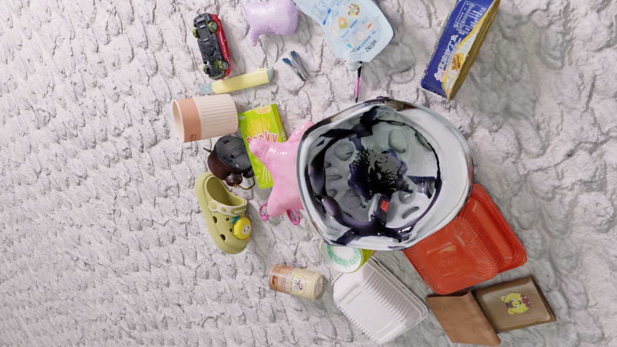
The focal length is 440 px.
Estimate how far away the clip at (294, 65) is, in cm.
77.5
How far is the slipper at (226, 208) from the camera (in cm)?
94.5
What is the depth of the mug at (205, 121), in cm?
86.0
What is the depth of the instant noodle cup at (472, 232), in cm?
73.3
